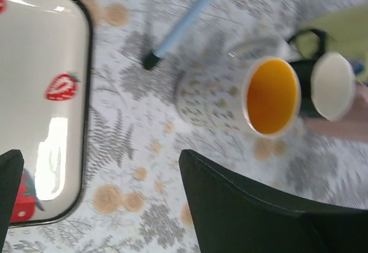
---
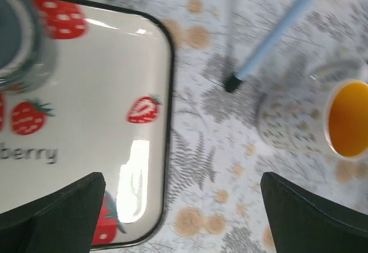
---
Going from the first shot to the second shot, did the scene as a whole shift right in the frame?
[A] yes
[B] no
[A]
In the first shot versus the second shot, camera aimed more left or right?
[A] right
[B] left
[A]
